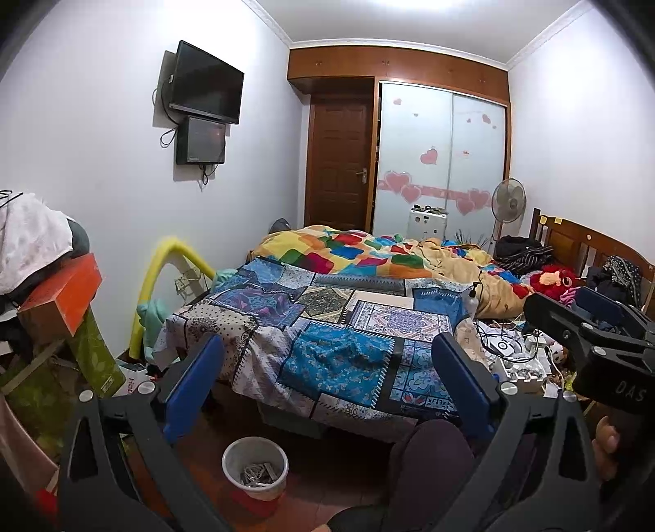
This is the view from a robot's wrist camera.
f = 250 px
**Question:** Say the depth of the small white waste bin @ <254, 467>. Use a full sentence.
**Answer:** Seen from the camera, the small white waste bin @ <254, 467> lies at a depth of 59.0 cm.

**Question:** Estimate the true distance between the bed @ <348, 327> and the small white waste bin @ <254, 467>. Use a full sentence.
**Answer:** The bed @ <348, 327> and the small white waste bin @ <254, 467> are 57.3 cm apart.

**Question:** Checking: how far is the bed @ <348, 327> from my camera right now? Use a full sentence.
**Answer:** From the viewpoint of this photo, the bed @ <348, 327> is 69.2 cm away.

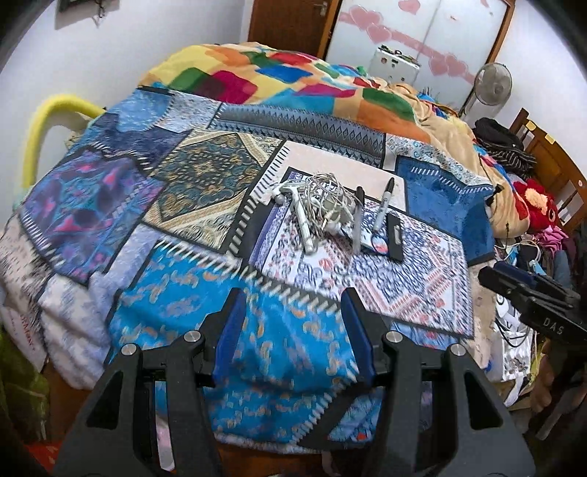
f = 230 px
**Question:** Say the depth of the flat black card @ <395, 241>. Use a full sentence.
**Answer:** Seen from the camera, the flat black card @ <395, 241> lies at a depth of 27.3 cm.

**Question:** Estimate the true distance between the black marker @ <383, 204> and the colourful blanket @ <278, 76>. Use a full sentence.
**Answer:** The black marker @ <383, 204> and the colourful blanket @ <278, 76> are 49.3 cm apart.

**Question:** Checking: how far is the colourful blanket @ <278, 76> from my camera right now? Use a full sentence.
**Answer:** From the viewpoint of this photo, the colourful blanket @ <278, 76> is 52.2 cm away.

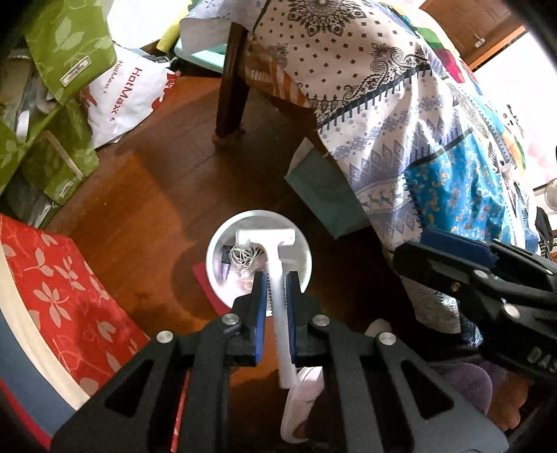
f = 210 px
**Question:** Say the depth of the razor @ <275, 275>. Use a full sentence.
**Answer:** Seen from the camera, the razor @ <275, 275> lies at a depth of 11.3 cm.

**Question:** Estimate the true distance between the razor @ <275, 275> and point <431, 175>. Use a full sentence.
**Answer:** The razor @ <275, 275> and point <431, 175> are 24.2 cm apart.

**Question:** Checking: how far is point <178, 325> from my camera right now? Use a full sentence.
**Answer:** From the viewpoint of this photo, point <178, 325> is 45.2 cm away.

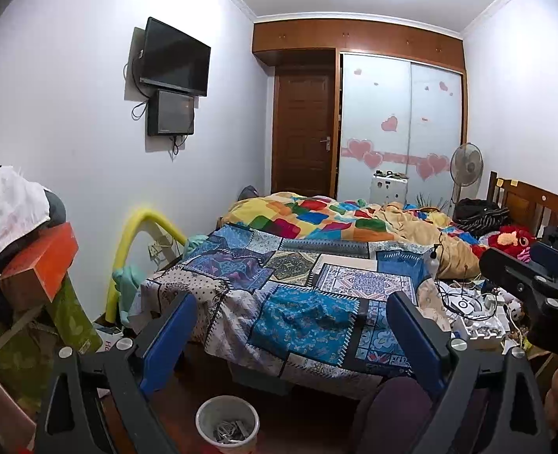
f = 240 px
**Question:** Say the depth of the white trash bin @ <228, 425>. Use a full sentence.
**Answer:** Seen from the camera, the white trash bin @ <228, 425> lies at a depth of 59.6 cm.

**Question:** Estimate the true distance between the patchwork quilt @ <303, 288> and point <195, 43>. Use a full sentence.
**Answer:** The patchwork quilt @ <303, 288> and point <195, 43> are 172.2 cm apart.

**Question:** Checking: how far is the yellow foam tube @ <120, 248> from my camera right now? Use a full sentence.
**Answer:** From the viewpoint of this photo, the yellow foam tube @ <120, 248> is 111.5 cm away.

